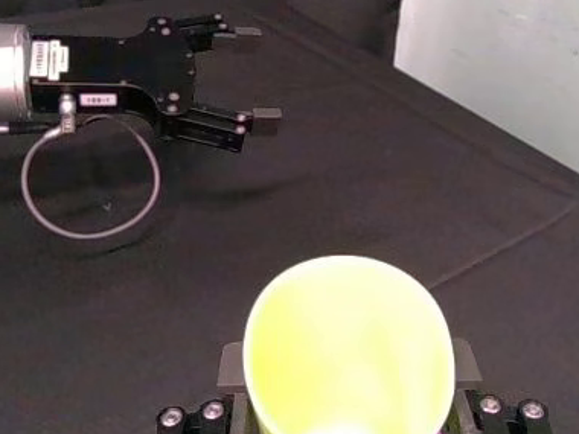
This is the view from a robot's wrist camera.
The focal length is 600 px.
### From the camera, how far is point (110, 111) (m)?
0.369 meters

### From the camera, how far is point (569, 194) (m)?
0.479 meters

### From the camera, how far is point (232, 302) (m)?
0.369 meters

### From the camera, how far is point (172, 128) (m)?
0.363 meters

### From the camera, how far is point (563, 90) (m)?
0.780 meters

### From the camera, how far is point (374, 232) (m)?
0.428 meters

